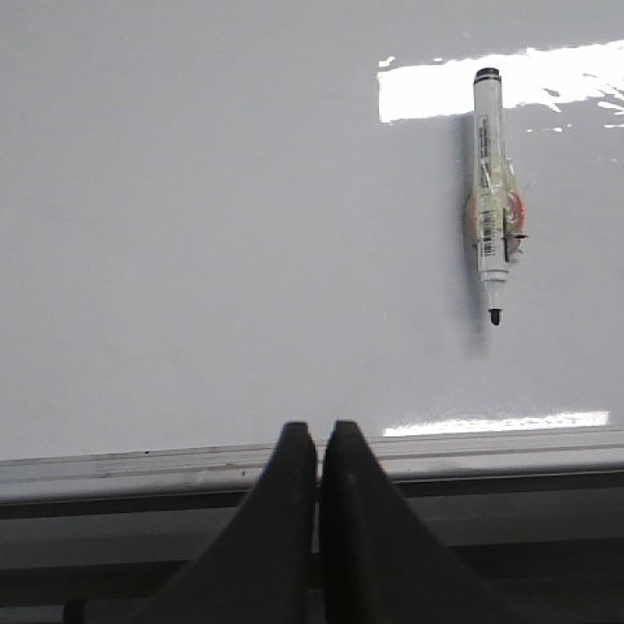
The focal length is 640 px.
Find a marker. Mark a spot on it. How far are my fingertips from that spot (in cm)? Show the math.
Where the fingertips would meet: at (317, 468), depth: about 11.6 cm
Marker: at (491, 168), depth: about 32.6 cm
Ahead = object depth - fingertip depth = 32.6 - 11.6 = 21.0 cm
Right of the fingertips: about 8.7 cm
Down from the fingertips: about -9.2 cm
Distance = sqrt(ahead^2 + right^2 + down^2) = sqrt(21.0^2 + 8.7^2 + (-9.2)^2) = 24.5 cm
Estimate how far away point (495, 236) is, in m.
0.318
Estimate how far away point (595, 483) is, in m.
0.314
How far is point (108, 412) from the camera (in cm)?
32.2
